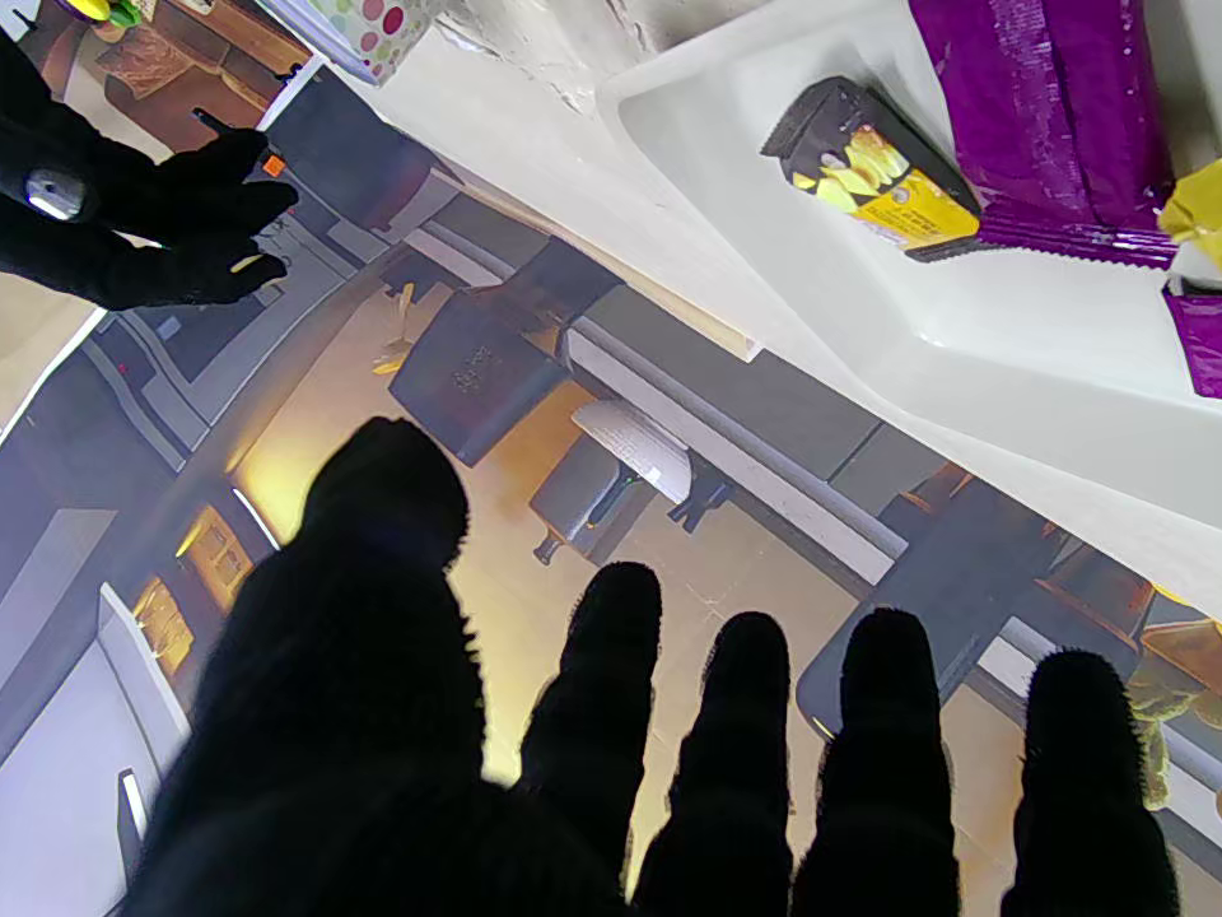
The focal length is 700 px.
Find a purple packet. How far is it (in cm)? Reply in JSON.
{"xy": [1039, 59], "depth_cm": 14.7}
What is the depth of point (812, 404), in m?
0.597
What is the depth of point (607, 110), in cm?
27.0
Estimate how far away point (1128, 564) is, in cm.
47.9
